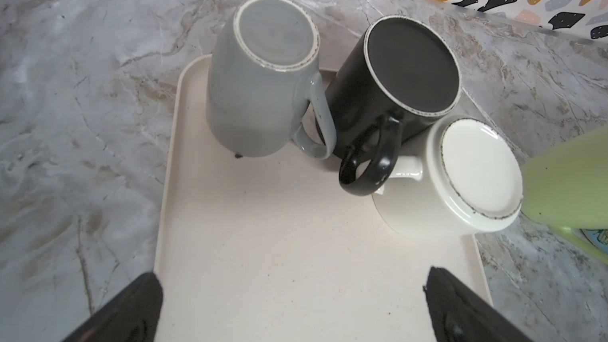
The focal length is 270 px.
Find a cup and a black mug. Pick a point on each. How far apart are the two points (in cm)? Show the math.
Cup: at (450, 191), depth ≈ 17.6 cm
Black mug: at (394, 86), depth ≈ 17.1 cm
Gap in the image plane ≈ 7.4 cm
Depth gap = 17.6 - 17.1 = 0.5 cm
Total distance = sqrt(gap in the image plane^2 + depth gap^2) = sqrt(7.4^2 + 0.5^2) = 7.4 cm
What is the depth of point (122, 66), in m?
0.232
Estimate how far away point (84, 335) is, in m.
0.066
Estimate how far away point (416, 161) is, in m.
0.189
